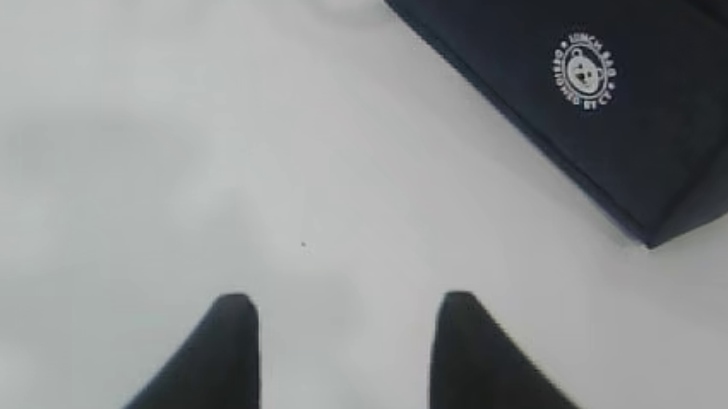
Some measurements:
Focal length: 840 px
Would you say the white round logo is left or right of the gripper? right
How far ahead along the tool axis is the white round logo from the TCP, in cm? 25.6
